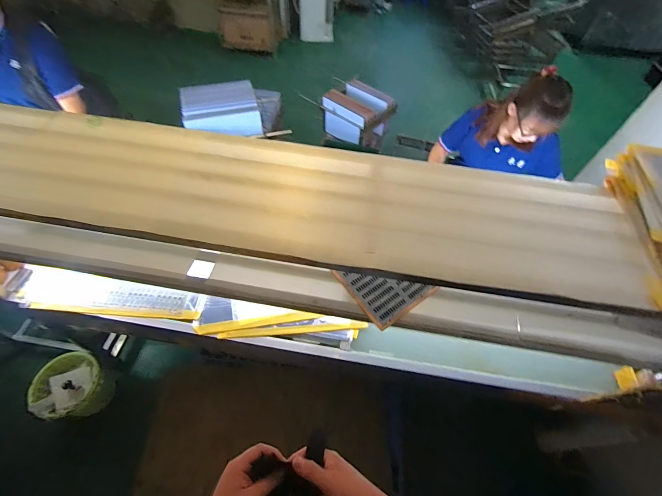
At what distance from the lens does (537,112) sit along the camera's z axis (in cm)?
104.8

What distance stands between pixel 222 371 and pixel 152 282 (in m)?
0.86

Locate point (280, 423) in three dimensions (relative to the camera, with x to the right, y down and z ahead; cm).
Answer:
(-22.5, 78.5, 142.5)

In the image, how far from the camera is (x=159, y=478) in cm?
123.4

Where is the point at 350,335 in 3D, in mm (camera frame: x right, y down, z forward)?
(60, 267, 971)

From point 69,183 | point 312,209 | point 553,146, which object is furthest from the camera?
point 553,146

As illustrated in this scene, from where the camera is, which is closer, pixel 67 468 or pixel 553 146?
pixel 553 146

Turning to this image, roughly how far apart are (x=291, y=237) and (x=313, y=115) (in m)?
1.97

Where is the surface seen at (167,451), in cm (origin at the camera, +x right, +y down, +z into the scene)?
(-65.5, 81.8, 128.0)

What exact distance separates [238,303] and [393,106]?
67.00 inches

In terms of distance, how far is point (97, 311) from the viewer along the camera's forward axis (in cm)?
94.4

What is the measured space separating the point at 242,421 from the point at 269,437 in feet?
0.45

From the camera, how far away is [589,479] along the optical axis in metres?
1.28

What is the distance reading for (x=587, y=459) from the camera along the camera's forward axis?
1.28 meters

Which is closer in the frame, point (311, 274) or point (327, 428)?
point (311, 274)

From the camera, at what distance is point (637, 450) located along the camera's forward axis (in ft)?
3.76

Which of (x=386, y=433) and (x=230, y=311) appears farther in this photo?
(x=386, y=433)

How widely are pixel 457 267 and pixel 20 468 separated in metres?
1.78

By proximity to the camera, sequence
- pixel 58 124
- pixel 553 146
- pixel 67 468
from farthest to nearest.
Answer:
1. pixel 67 468
2. pixel 553 146
3. pixel 58 124

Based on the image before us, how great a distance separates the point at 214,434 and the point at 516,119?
170.9 cm

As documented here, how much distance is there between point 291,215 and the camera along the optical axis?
65.2 centimetres

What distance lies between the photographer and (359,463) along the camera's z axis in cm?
136.5

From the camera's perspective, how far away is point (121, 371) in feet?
4.88
